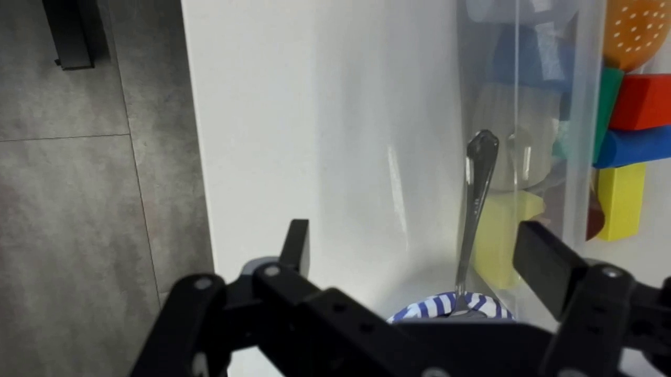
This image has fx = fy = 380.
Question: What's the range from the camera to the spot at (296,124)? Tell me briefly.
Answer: The spot at (296,124) has a depth from the camera of 22.3 centimetres.

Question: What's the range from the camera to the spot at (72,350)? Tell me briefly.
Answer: The spot at (72,350) has a depth from the camera of 112.2 centimetres.

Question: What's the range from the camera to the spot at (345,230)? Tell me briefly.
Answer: The spot at (345,230) has a depth from the camera of 25.2 centimetres.

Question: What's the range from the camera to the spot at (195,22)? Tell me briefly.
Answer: The spot at (195,22) has a depth from the camera of 19.4 centimetres.

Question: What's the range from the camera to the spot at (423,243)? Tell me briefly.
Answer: The spot at (423,243) has a depth from the camera of 27.1 centimetres.

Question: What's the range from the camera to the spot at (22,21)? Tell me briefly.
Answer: The spot at (22,21) has a depth from the camera of 85.6 centimetres.

